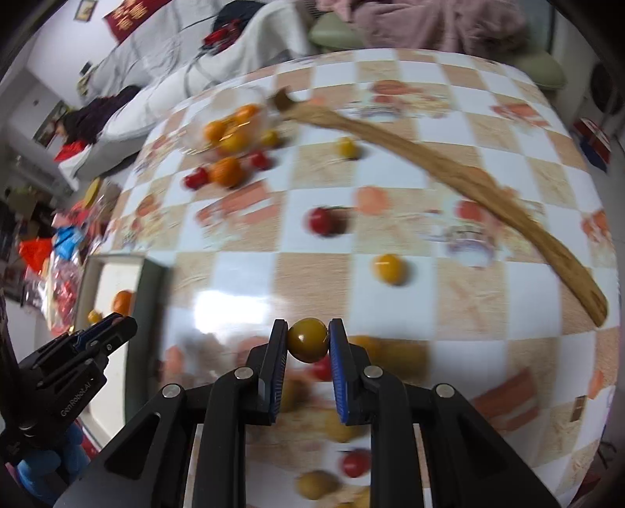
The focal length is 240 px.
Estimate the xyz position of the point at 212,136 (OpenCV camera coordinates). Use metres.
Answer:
(-0.122, -0.169, 0.262)

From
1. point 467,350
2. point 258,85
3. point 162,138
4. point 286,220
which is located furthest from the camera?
point 162,138

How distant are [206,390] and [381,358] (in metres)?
0.126

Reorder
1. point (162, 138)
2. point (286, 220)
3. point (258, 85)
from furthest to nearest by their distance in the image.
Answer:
1. point (162, 138)
2. point (258, 85)
3. point (286, 220)

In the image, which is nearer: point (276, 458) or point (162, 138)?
point (276, 458)

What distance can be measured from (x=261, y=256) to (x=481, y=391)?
8.54 inches

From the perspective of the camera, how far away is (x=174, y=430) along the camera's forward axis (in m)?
0.047

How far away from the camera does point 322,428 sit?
0.154 metres

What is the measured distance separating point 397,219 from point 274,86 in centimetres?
29.5

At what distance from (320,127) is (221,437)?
0.284 metres

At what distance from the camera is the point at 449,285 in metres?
0.158

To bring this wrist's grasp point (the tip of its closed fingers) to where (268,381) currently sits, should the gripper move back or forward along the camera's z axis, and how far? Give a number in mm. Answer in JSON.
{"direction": "back", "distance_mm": 59}

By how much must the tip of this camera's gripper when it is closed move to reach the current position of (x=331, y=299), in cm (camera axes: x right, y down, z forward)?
(1.8, -1.2, 5.4)

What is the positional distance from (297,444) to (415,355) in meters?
0.115

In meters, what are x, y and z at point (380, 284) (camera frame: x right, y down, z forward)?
(0.056, 0.013, 0.175)

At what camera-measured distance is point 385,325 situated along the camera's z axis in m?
0.165

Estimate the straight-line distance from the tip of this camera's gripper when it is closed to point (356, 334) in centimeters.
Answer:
5.5

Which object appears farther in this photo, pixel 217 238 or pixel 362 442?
pixel 217 238

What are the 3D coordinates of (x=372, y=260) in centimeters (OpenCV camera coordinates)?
(5.1, -0.5, 18.2)

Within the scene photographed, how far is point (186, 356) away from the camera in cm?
20.6

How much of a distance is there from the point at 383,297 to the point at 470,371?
0.299 ft

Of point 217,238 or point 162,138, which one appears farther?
point 162,138

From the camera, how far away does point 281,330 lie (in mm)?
107

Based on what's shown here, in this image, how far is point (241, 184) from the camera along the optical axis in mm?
248

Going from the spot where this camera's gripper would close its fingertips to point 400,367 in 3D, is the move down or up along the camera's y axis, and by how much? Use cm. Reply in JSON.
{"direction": "down", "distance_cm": 3.5}

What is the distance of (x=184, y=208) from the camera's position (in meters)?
0.269

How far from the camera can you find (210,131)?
0.852 ft
